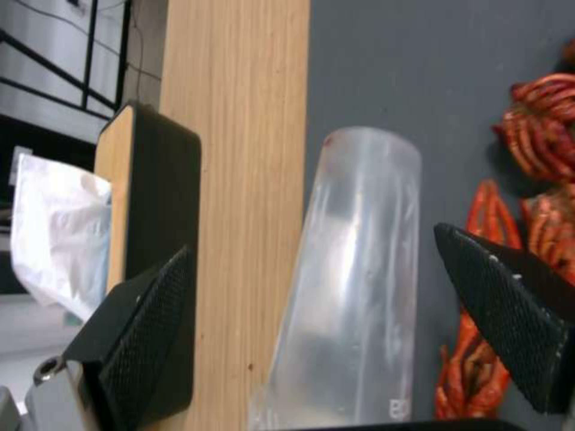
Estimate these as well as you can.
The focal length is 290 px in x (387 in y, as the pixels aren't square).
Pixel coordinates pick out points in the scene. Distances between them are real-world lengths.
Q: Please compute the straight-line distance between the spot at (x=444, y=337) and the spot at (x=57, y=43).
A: 2.500 meters
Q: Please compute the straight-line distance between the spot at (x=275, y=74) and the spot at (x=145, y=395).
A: 0.266 meters
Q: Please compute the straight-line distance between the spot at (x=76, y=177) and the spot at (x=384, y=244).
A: 0.291 meters
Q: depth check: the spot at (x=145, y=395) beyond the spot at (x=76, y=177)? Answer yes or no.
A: no
